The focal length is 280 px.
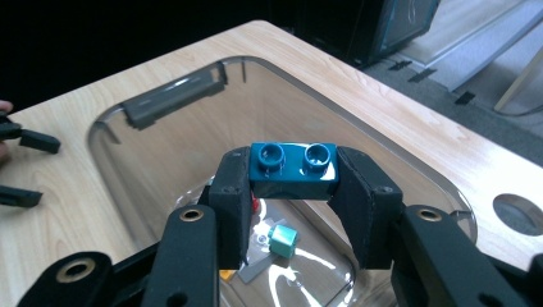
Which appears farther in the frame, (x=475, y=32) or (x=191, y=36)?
(x=475, y=32)

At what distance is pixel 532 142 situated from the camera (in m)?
1.213

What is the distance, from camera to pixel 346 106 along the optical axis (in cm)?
41.1

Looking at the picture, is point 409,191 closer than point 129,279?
No

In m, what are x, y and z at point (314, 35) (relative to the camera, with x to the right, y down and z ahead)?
(0.239, -0.646, 1.516)

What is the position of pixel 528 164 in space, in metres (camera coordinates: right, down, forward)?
(0.312, 0.014, 0.335)

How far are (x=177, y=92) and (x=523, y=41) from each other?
7.681ft

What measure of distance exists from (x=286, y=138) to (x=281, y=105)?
1.49 inches

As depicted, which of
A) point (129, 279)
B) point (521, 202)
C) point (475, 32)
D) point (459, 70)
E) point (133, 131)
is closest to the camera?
point (129, 279)

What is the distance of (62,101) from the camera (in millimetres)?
431

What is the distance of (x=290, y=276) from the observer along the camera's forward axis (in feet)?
0.837

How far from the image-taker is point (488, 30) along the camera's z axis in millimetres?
1859

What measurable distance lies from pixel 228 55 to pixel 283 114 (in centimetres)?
29.2

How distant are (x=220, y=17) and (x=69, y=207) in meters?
1.095

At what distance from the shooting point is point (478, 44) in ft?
5.735

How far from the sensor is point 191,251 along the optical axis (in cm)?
5.6

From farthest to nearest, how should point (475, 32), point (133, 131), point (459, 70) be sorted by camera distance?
point (475, 32)
point (459, 70)
point (133, 131)

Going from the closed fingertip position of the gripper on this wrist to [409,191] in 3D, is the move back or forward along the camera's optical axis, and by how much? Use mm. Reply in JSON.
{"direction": "forward", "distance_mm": 75}

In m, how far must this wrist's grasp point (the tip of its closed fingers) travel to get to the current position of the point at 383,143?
0.106

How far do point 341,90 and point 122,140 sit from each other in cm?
32.5

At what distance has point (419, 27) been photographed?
1632mm

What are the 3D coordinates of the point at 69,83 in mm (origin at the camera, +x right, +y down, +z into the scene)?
(-651, -226, 895)

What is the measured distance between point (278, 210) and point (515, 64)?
1986 mm

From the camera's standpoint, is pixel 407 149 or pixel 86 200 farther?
pixel 407 149

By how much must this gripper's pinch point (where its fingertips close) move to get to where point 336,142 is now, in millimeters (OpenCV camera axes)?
(45, -15, 118)

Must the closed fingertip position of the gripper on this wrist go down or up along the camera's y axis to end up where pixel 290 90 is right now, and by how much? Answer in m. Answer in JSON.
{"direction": "up", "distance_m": 0.062}

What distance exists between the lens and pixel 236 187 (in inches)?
2.90
